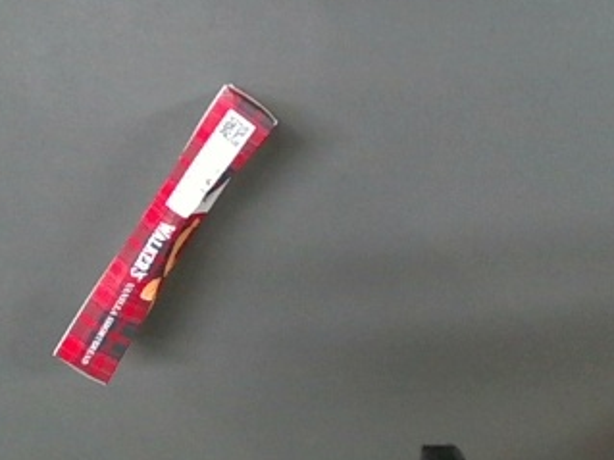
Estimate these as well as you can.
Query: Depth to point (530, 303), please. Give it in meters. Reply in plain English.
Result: Looking through the camera, point (530, 303) is about 0.593 meters away.
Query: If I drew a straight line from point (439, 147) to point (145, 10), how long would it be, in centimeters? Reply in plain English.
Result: The straight-line distance between point (439, 147) and point (145, 10) is 23.8 centimeters.
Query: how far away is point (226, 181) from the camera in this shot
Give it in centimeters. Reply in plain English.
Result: Measured from the camera, point (226, 181) is 48.9 centimeters away.
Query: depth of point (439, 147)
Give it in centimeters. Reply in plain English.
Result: The z-distance from the camera to point (439, 147) is 56.3 centimeters.
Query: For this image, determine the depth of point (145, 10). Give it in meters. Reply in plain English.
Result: The distance between the lens and point (145, 10) is 0.528 meters.
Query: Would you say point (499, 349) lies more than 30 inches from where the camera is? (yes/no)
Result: no
